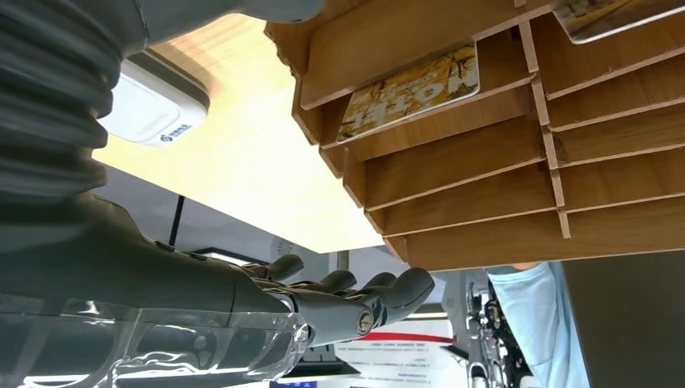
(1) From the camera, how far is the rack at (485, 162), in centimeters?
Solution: About 18.0 centimeters.
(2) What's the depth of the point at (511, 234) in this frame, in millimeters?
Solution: About 207 millimeters.
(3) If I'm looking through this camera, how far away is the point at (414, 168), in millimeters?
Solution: About 204 millimeters.
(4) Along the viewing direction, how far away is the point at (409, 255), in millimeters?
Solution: About 241 millimeters.
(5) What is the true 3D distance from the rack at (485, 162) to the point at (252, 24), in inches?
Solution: About 6.6 inches.
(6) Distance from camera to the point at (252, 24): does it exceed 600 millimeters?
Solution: No.
